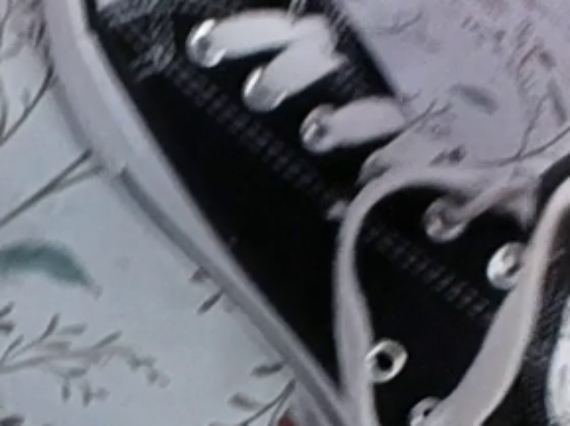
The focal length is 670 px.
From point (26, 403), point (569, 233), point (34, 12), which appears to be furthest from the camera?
point (34, 12)

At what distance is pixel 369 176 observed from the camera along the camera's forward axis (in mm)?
151

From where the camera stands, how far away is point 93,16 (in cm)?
15.2

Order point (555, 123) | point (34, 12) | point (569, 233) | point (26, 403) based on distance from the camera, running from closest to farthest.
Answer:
point (569, 233)
point (26, 403)
point (34, 12)
point (555, 123)

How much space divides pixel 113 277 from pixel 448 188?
3.23 inches

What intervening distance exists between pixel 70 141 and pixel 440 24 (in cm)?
16.9

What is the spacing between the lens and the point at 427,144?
0.152m

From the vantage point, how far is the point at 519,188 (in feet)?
0.476

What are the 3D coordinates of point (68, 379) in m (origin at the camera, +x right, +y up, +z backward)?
(-0.050, -0.038, -0.145)

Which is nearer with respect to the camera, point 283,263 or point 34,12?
point 283,263

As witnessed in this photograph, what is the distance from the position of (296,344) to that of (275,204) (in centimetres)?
3.3

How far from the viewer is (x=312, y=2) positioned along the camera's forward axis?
0.591ft

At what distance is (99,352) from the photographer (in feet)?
0.497

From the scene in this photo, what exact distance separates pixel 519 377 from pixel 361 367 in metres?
0.038

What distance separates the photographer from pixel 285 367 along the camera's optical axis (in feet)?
0.572

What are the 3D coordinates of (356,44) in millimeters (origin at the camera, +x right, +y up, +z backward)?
(20, 48, -186)

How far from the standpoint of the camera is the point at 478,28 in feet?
0.934

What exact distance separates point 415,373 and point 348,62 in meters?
0.077

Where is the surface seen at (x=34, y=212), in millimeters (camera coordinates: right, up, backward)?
(-61, 1, -157)

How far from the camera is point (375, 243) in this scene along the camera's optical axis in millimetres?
148

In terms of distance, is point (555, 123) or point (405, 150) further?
point (555, 123)

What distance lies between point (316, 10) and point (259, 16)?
32 mm
